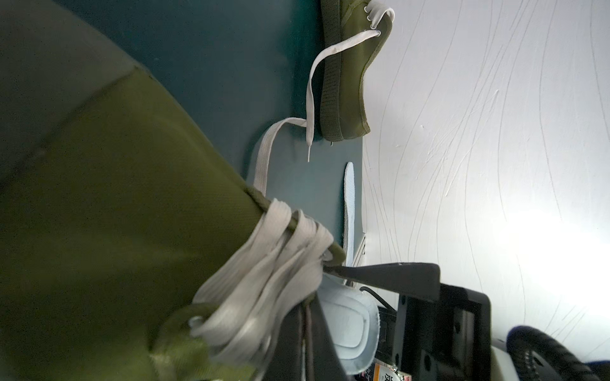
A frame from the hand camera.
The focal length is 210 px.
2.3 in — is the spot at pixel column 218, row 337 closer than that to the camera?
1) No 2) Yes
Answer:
1) No
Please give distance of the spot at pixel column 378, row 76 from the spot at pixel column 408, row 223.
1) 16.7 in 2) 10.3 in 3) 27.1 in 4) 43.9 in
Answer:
1) 16.7 in
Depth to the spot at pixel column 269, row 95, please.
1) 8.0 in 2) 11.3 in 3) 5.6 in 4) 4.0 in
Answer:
1) 8.0 in
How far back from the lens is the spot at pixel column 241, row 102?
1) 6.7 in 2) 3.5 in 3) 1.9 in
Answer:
1) 6.7 in
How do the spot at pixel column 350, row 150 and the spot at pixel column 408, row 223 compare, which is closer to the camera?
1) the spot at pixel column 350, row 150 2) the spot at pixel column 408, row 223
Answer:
1) the spot at pixel column 350, row 150
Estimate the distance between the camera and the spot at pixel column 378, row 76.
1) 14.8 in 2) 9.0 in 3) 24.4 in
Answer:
3) 24.4 in
